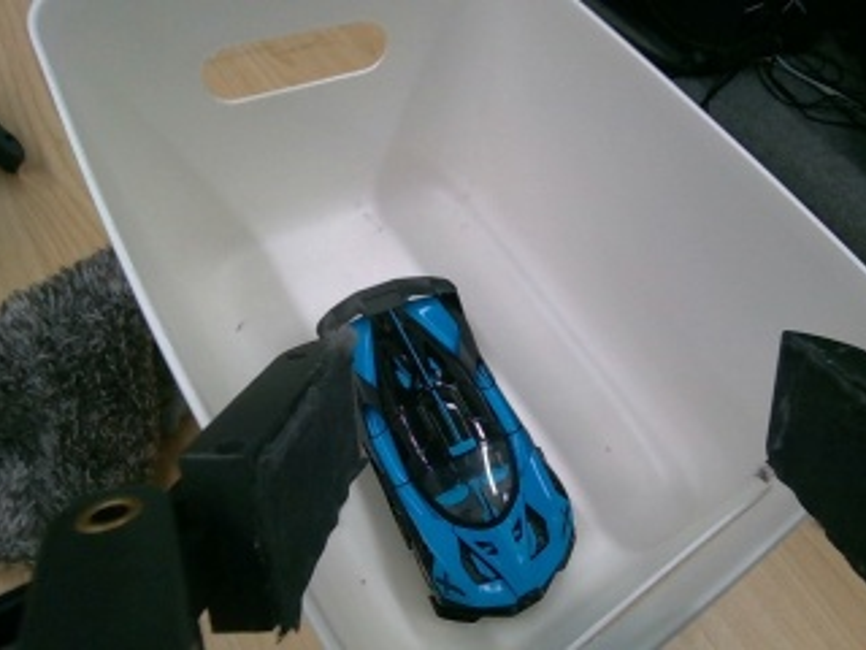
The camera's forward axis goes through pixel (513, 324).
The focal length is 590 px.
**Question:** What is the camera-relative position of the car, in centimetres, with the axes x right, y down, z forward?
**Answer:** (-1.7, 6.0, 22.6)

